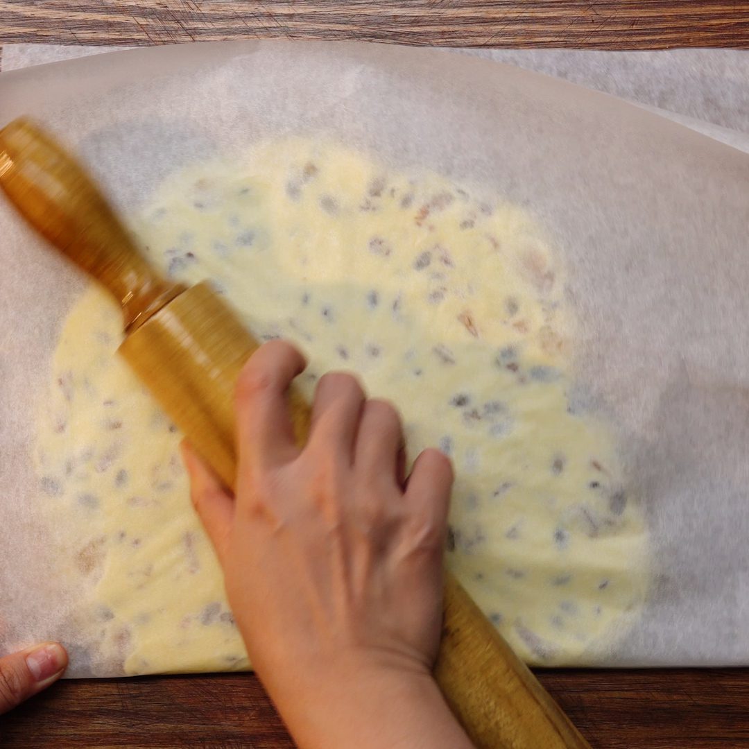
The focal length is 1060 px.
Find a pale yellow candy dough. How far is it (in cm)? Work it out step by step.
Pixel: (410, 346)
Edge pixels: (55, 373), (608, 427)
Apparent size = √((608 − 55)² + (427 − 373)²) = 556 px
Real size ≈ 24.0 cm
Distance = focal length × real size ÷ apparent size = 1060 × 24.0 ÷ 556 = 45.8 cm
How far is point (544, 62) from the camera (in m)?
0.55
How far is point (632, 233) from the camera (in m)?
0.47
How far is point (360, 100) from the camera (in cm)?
48.9
